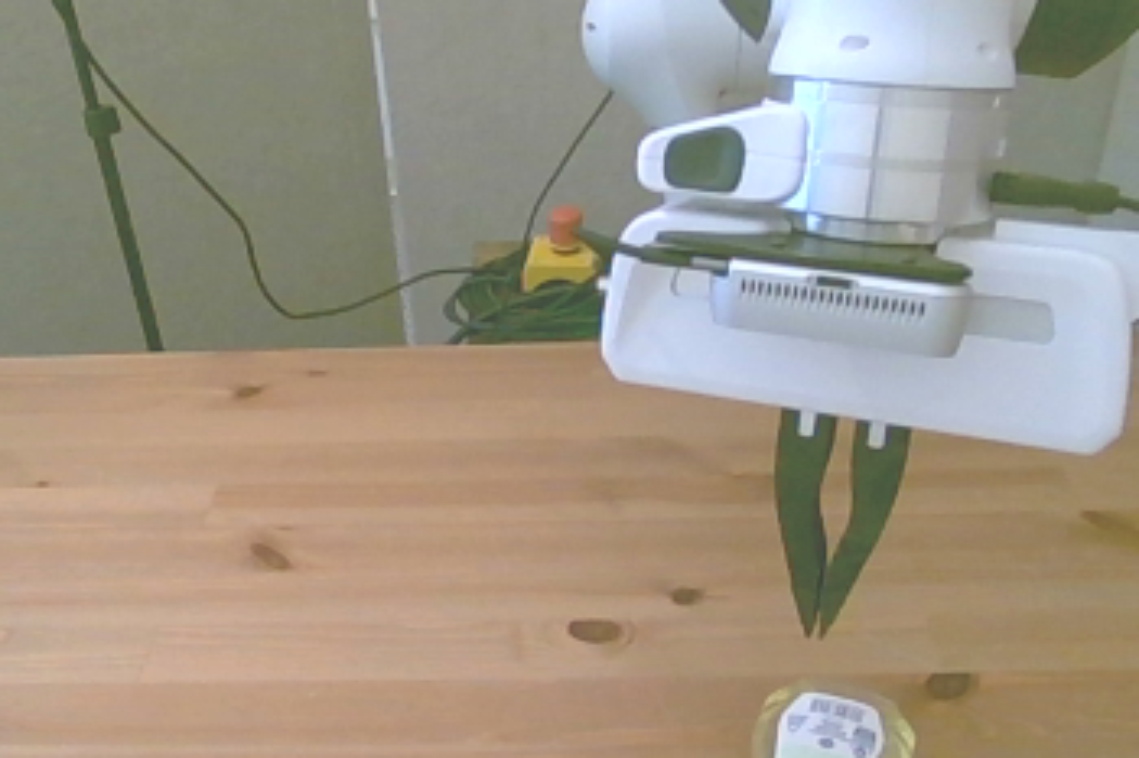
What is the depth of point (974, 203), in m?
0.450
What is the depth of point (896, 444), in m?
0.495
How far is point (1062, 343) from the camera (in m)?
0.456
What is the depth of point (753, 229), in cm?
47.6
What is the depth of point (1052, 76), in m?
0.539
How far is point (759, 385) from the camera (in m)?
0.502
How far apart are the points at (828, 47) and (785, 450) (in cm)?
15.7
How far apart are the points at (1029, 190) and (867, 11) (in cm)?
8.9
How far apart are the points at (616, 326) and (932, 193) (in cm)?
13.4
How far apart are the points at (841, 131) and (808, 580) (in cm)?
18.3
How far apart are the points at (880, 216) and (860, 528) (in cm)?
13.1
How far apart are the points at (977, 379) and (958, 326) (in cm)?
2.0
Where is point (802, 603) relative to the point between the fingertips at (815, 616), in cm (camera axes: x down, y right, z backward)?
-0.7, -0.8, 1.1
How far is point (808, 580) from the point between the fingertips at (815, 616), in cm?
2.3
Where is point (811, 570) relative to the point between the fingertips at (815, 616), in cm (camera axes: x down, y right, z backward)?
-2.1, -0.5, 1.7
